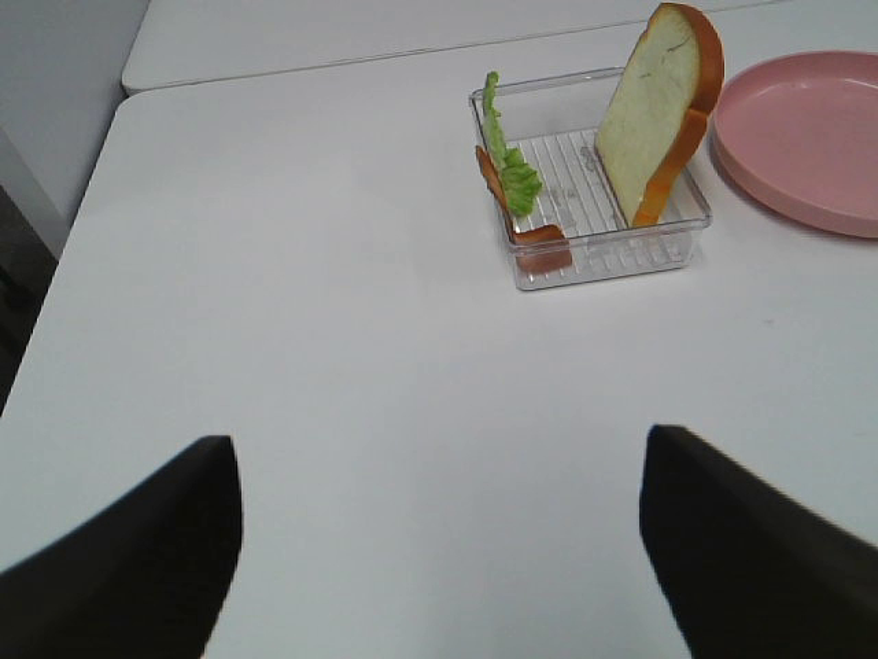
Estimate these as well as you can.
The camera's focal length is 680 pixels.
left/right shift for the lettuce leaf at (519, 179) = 2.7 inches right
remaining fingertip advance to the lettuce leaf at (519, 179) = 16.3 inches
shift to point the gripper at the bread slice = 6.1 inches right, 0.7 inches up
